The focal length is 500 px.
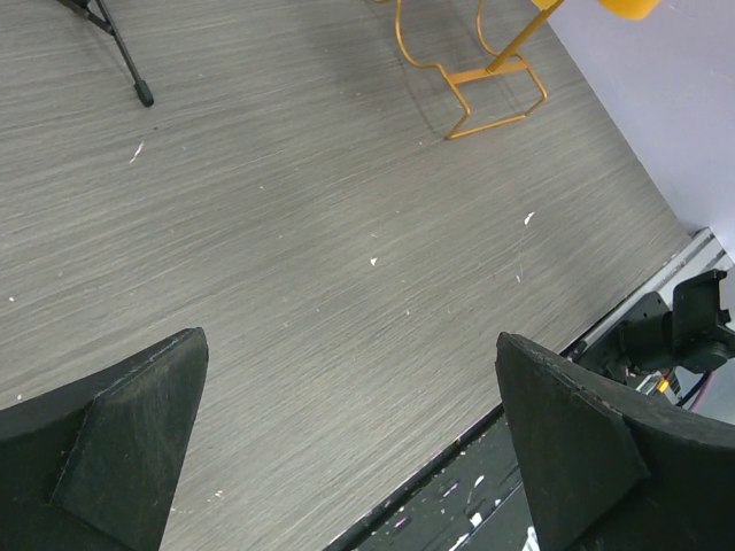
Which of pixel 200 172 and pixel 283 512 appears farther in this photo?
pixel 200 172

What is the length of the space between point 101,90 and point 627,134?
725mm

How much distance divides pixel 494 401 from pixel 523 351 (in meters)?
0.409

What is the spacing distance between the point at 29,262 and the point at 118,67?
20.5 centimetres

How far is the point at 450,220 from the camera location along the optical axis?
1.850 feet

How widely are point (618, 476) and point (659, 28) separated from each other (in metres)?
0.825

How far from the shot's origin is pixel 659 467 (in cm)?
6.9

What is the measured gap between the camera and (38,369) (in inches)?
13.90

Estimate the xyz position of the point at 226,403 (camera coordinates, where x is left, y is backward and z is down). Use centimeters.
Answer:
(11.4, -40.0, 10.4)

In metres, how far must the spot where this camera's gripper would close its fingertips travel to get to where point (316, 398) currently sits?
0.299

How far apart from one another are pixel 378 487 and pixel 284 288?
0.635 feet

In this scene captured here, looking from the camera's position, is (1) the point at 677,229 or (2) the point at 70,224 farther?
(1) the point at 677,229

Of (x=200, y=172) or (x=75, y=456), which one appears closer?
(x=75, y=456)

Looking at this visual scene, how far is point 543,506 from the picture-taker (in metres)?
0.111

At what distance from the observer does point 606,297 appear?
2.072 feet

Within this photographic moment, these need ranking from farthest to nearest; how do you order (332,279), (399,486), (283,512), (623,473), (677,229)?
(677,229) > (332,279) > (399,486) > (283,512) > (623,473)

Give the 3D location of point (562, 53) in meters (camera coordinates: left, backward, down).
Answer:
(-0.304, -0.776, -0.347)

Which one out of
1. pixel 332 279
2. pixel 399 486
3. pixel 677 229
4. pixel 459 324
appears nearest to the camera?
pixel 399 486

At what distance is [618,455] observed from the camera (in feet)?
0.261

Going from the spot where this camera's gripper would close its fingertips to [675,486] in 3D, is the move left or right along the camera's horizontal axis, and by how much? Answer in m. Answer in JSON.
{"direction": "right", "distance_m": 0.047}

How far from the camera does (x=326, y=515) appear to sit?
404 millimetres

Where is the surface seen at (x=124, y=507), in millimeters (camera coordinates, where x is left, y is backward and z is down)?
(48, -95, 46)

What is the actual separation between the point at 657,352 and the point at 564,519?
54.4 centimetres

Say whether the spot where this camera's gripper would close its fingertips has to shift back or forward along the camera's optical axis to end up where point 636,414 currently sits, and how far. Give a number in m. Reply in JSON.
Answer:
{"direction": "back", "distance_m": 0.068}

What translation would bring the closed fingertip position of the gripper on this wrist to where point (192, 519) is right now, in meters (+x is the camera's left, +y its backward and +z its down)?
(0.124, -0.213, 0.162)

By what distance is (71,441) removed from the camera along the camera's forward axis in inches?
3.06

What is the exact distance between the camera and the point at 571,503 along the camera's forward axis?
97 mm
